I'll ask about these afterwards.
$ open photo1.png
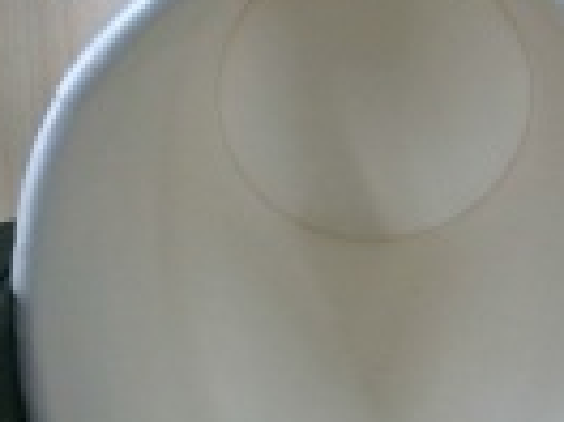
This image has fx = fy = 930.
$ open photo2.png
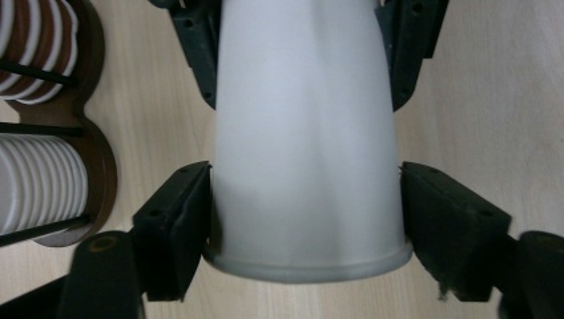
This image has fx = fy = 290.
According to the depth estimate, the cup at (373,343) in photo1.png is 11 cm from the camera.
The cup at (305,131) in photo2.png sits 7 cm from the camera.
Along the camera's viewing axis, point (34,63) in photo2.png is 18 cm out.
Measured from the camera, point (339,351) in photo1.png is 11 cm away.
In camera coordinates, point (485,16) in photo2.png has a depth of 15 cm.
